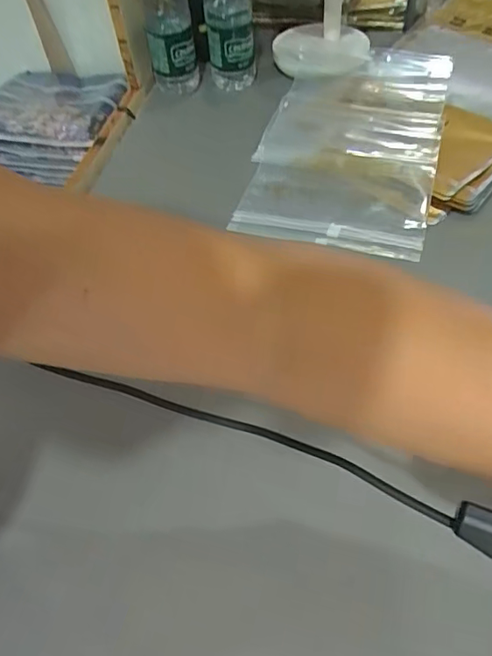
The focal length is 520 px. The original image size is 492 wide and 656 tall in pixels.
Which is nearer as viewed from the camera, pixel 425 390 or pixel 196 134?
pixel 425 390

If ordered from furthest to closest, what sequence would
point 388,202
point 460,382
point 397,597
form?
point 388,202, point 397,597, point 460,382

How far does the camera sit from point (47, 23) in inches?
29.85

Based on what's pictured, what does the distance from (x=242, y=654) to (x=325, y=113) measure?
57.1 centimetres

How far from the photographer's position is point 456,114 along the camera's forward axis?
0.635 meters

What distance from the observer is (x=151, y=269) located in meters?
0.204

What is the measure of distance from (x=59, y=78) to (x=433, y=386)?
80.2cm

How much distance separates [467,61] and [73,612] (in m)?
0.731

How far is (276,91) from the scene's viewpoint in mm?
705

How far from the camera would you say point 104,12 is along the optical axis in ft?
2.274

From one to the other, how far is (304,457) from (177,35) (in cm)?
58.0

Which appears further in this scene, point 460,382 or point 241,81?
point 241,81

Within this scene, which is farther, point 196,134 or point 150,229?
point 196,134

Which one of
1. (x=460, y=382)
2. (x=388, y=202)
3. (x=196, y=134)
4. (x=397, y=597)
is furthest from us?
(x=196, y=134)

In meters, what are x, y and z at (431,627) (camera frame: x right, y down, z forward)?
(0.114, 0.184, 0.308)

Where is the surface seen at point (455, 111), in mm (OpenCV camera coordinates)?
(256, -263, 638)

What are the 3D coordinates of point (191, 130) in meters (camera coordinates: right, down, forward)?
(-0.071, -0.258, 0.707)

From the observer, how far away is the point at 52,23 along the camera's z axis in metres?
0.756

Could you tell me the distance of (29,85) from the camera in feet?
2.550

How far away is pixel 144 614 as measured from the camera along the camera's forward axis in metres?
0.326

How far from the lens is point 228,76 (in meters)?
0.714

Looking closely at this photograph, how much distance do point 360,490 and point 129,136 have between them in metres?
0.574

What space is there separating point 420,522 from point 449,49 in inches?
23.98
